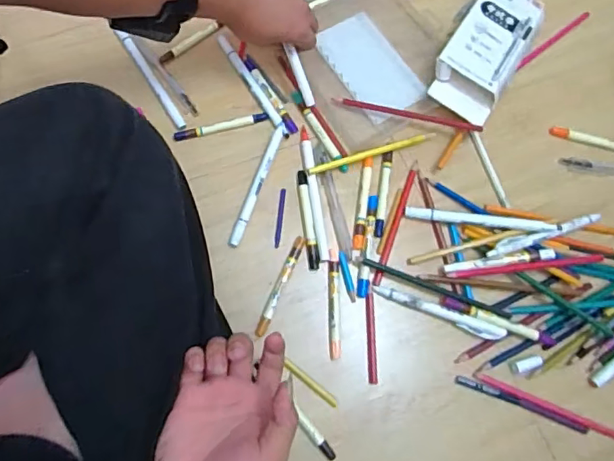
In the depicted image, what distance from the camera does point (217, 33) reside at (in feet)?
1.97

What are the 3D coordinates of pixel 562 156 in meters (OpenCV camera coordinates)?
(0.286, -0.087, 0.619)

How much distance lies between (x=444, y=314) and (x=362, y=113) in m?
0.23

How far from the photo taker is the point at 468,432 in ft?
1.75

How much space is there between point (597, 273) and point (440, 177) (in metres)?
0.18

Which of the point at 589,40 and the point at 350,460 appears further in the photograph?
the point at 589,40

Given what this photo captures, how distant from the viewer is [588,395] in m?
0.56

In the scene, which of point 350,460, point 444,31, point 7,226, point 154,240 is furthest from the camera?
point 444,31

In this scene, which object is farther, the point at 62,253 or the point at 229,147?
the point at 229,147

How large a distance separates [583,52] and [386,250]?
0.35 meters

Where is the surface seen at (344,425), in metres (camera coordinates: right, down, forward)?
(0.032, 0.180, 0.519)

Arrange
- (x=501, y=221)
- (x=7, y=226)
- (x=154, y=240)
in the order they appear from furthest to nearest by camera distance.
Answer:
(x=501, y=221)
(x=154, y=240)
(x=7, y=226)

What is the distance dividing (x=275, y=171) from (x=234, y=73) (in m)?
0.13

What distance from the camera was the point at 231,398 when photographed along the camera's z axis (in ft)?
1.39

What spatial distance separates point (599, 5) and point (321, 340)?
549 millimetres

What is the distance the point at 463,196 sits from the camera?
23.35 inches

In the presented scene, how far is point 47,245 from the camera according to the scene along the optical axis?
0.36m

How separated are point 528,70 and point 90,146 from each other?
51.7 centimetres

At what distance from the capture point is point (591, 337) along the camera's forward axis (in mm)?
565

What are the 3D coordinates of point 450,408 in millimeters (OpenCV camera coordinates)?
(133, 166, 538)

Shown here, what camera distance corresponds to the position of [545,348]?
1.846 feet

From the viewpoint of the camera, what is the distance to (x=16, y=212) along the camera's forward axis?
0.35 meters

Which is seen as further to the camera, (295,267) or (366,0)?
(366,0)
